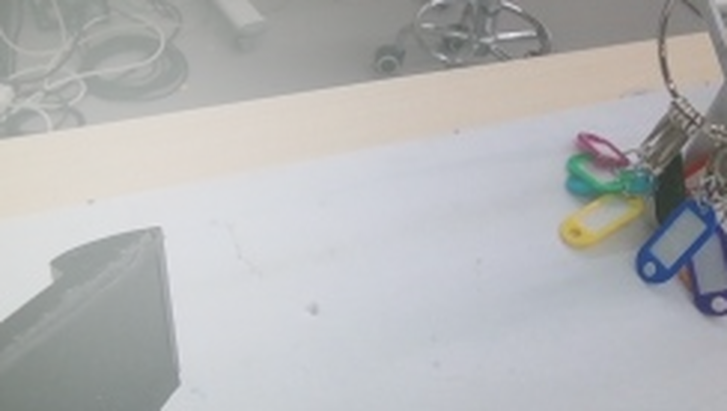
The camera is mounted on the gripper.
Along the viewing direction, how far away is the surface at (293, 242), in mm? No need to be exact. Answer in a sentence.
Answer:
The picture puts the surface at (293, 242) at a depth of 313 millimetres.
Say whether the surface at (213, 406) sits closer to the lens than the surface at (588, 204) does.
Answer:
Yes.
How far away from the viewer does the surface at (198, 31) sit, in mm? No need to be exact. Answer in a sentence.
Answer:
Measured from the camera, the surface at (198, 31) is 1570 millimetres away.
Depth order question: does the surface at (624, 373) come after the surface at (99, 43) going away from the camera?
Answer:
No.
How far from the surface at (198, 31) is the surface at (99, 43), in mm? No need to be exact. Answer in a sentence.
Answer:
The vector from the surface at (99, 43) to the surface at (198, 31) has a length of 217 millimetres.
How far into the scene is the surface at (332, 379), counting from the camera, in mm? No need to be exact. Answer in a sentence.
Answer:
In this image, the depth of the surface at (332, 379) is roughly 263 millimetres.
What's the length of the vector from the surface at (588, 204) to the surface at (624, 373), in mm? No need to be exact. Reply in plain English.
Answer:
Straight-line distance, the surface at (588, 204) to the surface at (624, 373): 104 millimetres.
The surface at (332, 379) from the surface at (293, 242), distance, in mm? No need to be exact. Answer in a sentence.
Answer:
A straight line from the surface at (332, 379) to the surface at (293, 242) would be 75 millimetres long.
